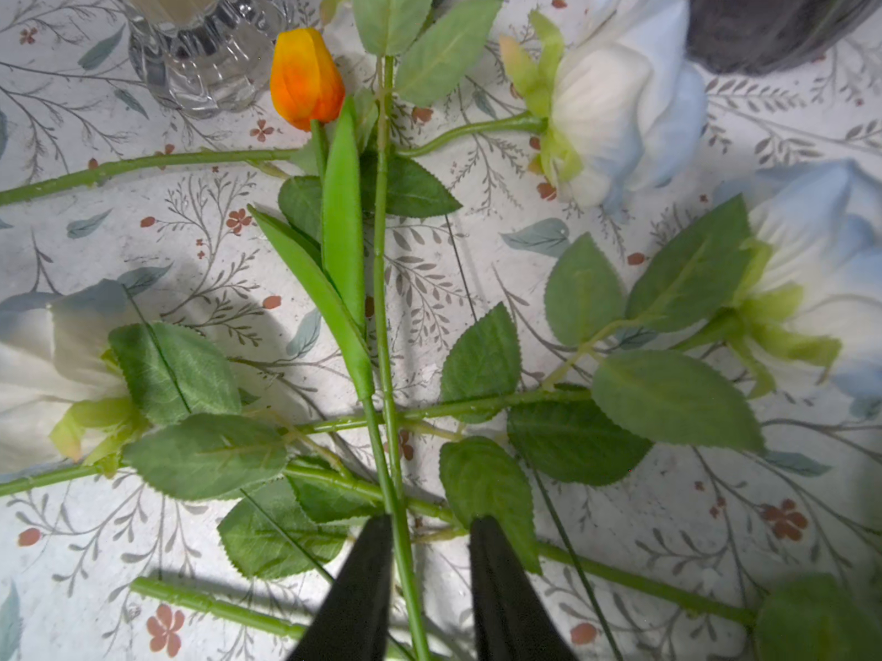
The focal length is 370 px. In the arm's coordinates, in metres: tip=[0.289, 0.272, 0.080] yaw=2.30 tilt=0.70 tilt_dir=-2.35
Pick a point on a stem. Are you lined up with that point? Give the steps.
Stem: at (437, 143)
Spot straight below the gripper: (444, 492)
Gap right in the picture ≈ -0.003 m
Gap up in the picture ≈ 0.154 m
Picture right, in the arm's axes = (cos(yaw), sin(yaw)) = (cos(2.30), sin(2.30)) = (-0.666, 0.746)
Picture up, in the arm's axes = (-sin(yaw), cos(yaw)) = (-0.746, -0.666)
Move = gap right × picture right + gap up × picture up = -0.003 × (-0.666, 0.746) + 0.154 × (-0.746, -0.666) = (-0.113, -0.105) m
Goal = tip + move = (0.289, 0.272) + (-0.113, -0.105) = (0.176, 0.167) m
Length of the move = √((-0.113)² + (-0.105)²) = 0.154 m
Lined up (within 0.02 m)? 0.154 ≥ 0.02, so no
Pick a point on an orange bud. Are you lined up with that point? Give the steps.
Orange bud: at (305, 79)
Spot straight below the gripper: (444, 492)
Gap right in the picture ≈ -0.062 m
Gap up in the picture ≈ 0.168 m
Picture right, in the arm's axes = (cos(yaw), sin(yaw)) = (cos(2.30), sin(2.30)) = (-0.666, 0.746)
Picture up, in the arm's axes = (-sin(yaw), cos(yaw)) = (-0.746, -0.666)
Move = gap right × picture right + gap up × picture up = -0.062 × (-0.666, 0.746) + 0.168 × (-0.746, -0.666) = (-0.084, -0.158) m
Goal = tip + move = (0.289, 0.272) + (-0.084, -0.158) = (0.205, 0.114) m
Length of the move = √((-0.084)² + (-0.158)²) = 0.179 m
Lined up (within 0.02 m)? 0.179 ≥ 0.02, so no
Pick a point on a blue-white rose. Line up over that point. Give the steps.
Blue-white rose: at (853, 285)
Spot straight below the gripper: (444, 492)
Gap right in the picture ≈ 0.126 m
Gap up in the picture ≈ 0.064 m
Picture right, in the arm's axes = (cos(yaw), sin(yaw)) = (cos(2.30), sin(2.30)) = (-0.666, 0.746)
Picture up, in the arm's axes = (-sin(yaw), cos(yaw)) = (-0.746, -0.666)
Move = gap right × picture right + gap up × picture up = 0.126 × (-0.666, 0.746) + 0.064 × (-0.746, -0.666) = (-0.132, 0.051) m
Goal = tip + move = (0.289, 0.272) + (-0.132, 0.051) = (0.157, 0.323) m
Length of the move = √((-0.132)² + 0.051²) = 0.142 m
Lined up to begin with (within 0.02 m)? 0.142 ≥ 0.02, so no
